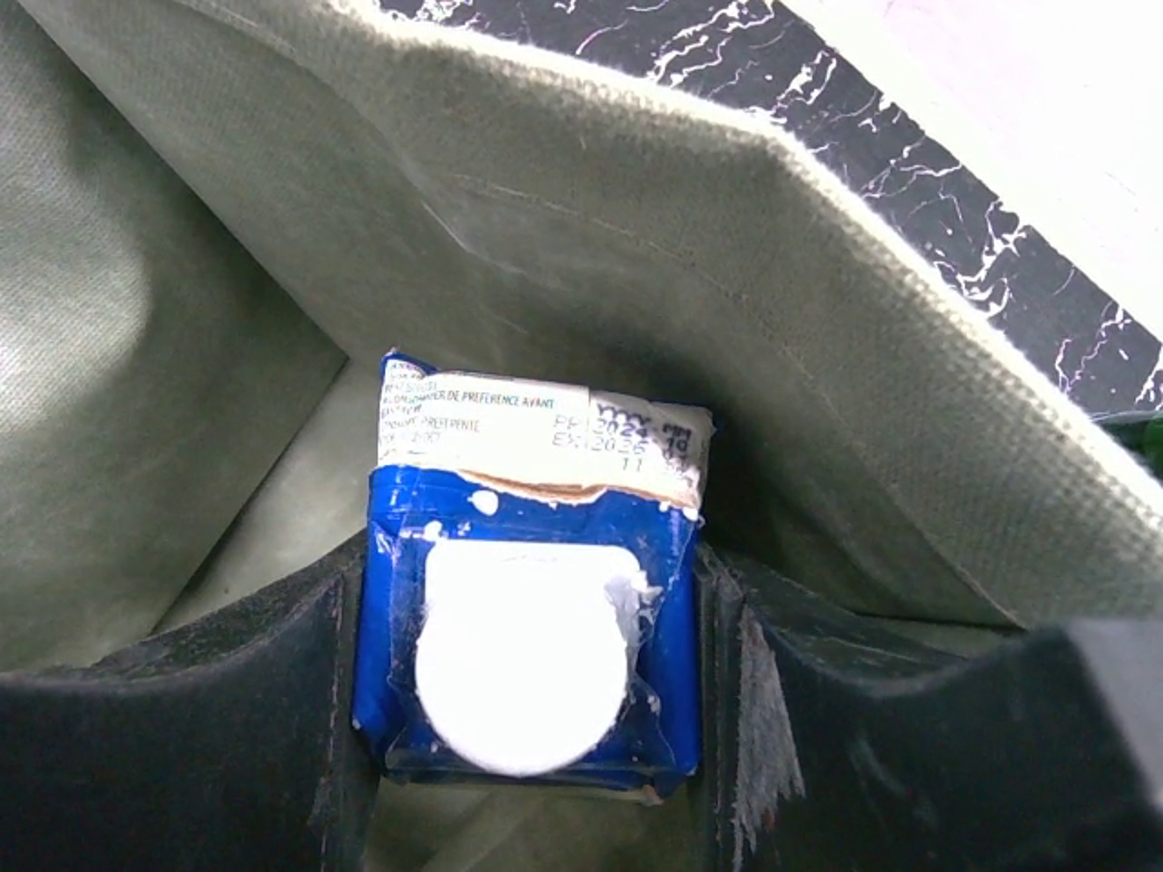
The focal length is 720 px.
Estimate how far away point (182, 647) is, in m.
0.076
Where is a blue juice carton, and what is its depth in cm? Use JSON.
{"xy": [527, 654], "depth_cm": 8.6}
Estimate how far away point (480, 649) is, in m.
0.086
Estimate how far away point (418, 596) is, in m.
0.102
